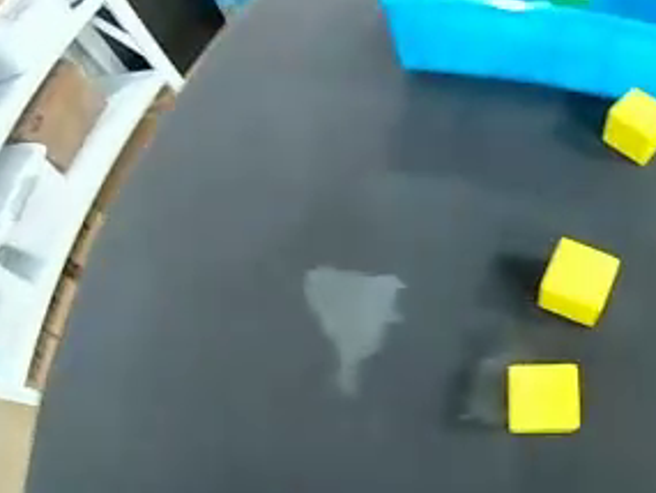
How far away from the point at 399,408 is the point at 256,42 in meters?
0.348

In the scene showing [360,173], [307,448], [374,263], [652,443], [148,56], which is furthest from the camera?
[148,56]

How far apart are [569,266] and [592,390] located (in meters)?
0.065

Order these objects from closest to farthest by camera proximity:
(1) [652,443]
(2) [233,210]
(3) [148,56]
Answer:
(1) [652,443] < (2) [233,210] < (3) [148,56]

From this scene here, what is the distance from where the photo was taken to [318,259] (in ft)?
0.963

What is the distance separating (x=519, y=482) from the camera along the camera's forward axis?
0.200 metres

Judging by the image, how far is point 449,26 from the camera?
0.282 meters

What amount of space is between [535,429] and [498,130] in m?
0.191

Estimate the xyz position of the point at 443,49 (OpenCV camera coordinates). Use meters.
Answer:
(0.067, -0.135, 0.305)

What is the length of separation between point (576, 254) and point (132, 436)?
0.966 feet

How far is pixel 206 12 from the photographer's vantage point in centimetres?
164.1

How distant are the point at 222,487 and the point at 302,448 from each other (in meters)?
0.059

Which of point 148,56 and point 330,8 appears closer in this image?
point 330,8

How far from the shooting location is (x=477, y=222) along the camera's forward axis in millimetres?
268

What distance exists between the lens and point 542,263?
244 millimetres

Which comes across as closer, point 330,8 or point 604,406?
point 604,406

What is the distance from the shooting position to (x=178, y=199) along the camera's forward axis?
0.364 m

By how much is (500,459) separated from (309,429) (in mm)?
104

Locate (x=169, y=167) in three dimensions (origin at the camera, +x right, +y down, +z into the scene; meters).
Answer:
(-0.135, -0.068, 0.385)

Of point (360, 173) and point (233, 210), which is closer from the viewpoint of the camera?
point (360, 173)

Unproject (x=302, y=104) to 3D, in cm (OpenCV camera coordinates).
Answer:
(-2.5, -10.6, 36.1)

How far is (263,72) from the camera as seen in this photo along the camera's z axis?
39.8 cm

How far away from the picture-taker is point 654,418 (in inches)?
7.36
